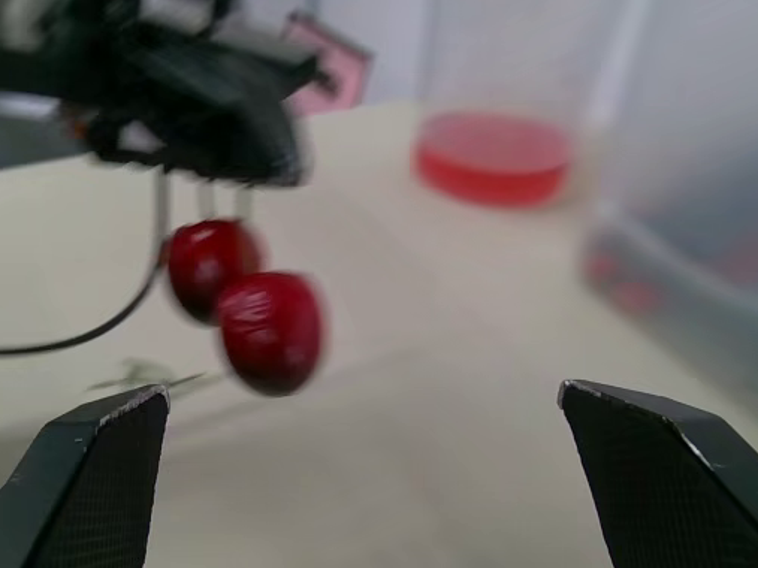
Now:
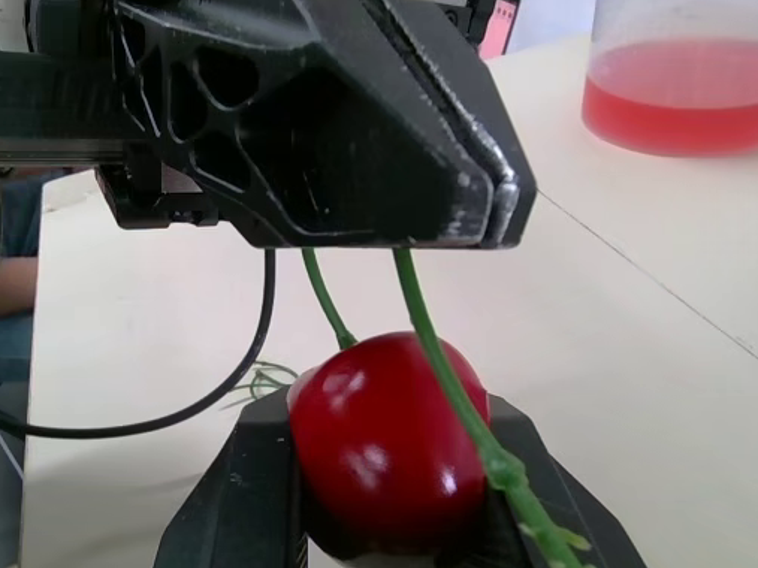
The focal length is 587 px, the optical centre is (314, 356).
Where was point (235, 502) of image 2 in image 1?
on the gripper
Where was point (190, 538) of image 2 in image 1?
on the gripper
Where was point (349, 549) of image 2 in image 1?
on the gripper
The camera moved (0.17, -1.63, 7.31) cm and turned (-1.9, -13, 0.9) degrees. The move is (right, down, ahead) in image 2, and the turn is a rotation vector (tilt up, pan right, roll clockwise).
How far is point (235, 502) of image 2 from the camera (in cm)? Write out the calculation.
Match in image 1: it moves with the camera, so can't triangulate
Estimated depth ≈ 6.2 cm
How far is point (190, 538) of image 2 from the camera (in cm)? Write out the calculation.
Match in image 1: it moves with the camera, so can't triangulate
Estimated depth ≈ 6.1 cm
